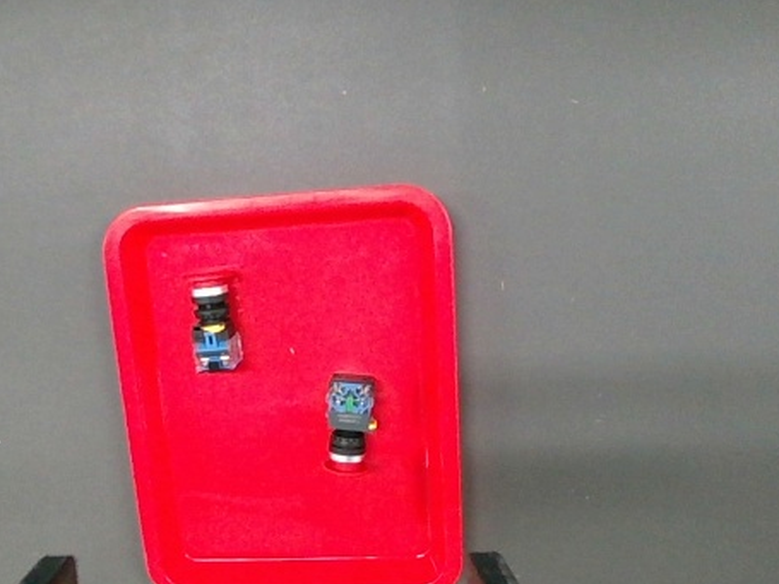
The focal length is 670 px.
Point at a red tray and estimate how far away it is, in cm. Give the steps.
Pixel: (336, 274)
Opposite edges: (126, 406), (456, 390)
Span in pixels = sqrt((456 - 126)^2 + (406 - 390)^2) = 330 px
Real span ≈ 26.6 cm
Depth = focal length * real span / span in pixels = 670 * 26.6 / 330 = 54.0 cm
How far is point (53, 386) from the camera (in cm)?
56.4
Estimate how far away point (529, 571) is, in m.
0.554
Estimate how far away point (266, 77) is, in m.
0.497
